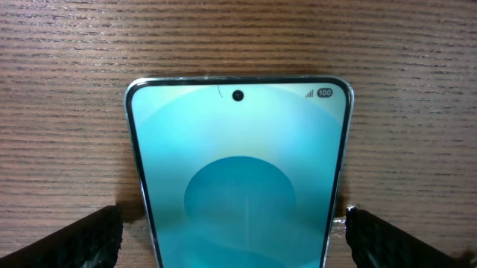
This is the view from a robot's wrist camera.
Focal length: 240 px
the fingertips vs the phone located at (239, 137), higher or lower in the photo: lower
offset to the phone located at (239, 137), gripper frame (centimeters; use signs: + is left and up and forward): [-0.1, 3.7, 0.0]
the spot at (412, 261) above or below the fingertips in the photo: below
